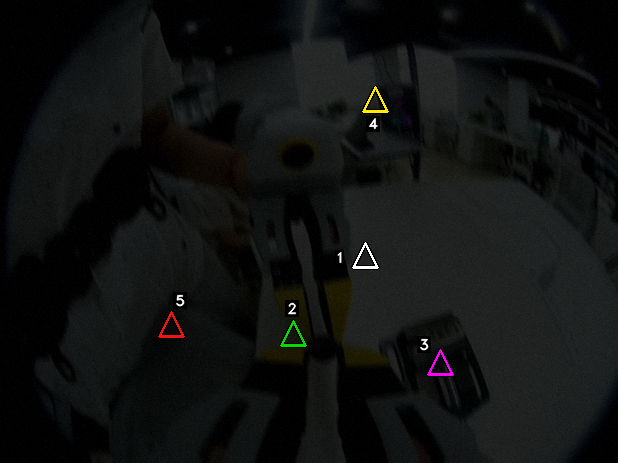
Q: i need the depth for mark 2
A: Roughly 0.291 m.
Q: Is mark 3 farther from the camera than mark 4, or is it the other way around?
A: Farther: mark 4
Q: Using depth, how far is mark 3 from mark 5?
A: Close to 0.328 m.
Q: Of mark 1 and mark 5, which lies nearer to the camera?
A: I'd say mark 5.
